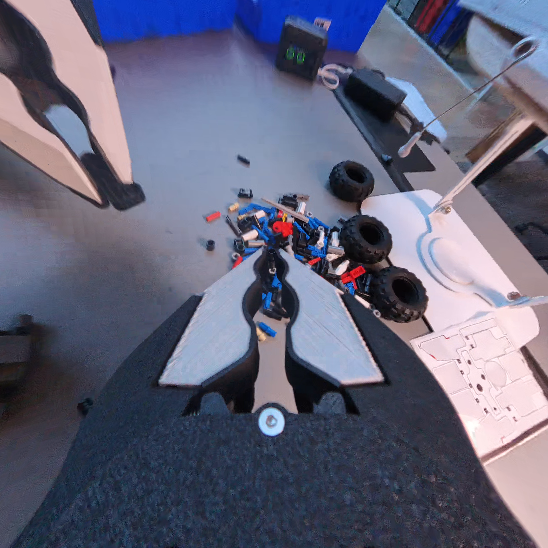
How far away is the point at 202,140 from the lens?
0.272 m

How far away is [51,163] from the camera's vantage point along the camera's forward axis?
99 millimetres

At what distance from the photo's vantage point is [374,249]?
0.761 feet

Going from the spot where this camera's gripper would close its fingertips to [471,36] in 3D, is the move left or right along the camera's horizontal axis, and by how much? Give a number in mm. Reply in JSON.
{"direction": "right", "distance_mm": 163}

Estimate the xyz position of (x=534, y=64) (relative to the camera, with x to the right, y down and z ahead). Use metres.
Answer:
(0.170, -0.136, 0.150)

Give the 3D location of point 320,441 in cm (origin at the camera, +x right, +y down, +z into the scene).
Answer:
(1.0, 3.5, 4.9)

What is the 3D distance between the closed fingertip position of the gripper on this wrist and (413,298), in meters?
0.158

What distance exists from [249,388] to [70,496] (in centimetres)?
13.3

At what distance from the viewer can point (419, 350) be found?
221 mm

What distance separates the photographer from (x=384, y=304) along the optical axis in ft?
0.697

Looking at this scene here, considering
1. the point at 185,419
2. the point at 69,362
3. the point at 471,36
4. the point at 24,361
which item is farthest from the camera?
the point at 471,36

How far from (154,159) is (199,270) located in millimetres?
138

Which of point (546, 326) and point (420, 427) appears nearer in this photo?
point (420, 427)

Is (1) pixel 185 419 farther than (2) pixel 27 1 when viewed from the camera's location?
No

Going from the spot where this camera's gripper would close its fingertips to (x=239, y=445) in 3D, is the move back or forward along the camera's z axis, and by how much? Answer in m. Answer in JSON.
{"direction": "back", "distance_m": 0.105}

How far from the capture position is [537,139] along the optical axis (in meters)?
1.314

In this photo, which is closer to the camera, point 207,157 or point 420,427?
point 420,427

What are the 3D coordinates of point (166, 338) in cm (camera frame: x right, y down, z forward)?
(-3.6, 2.1, 7.7)

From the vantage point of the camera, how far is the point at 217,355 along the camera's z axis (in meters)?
0.071

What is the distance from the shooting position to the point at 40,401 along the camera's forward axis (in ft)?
0.448

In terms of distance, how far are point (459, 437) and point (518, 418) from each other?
26.1 centimetres

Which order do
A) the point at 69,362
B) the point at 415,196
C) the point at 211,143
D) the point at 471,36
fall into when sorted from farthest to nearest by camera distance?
the point at 415,196
the point at 211,143
the point at 471,36
the point at 69,362

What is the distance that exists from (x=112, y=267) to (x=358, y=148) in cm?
36.2

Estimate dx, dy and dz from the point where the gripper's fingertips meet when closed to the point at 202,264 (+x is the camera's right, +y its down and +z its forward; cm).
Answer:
(-6.3, 0.6, 5.0)

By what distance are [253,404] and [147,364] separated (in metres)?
0.121

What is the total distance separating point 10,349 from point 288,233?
208 mm

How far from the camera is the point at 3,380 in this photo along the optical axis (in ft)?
0.380
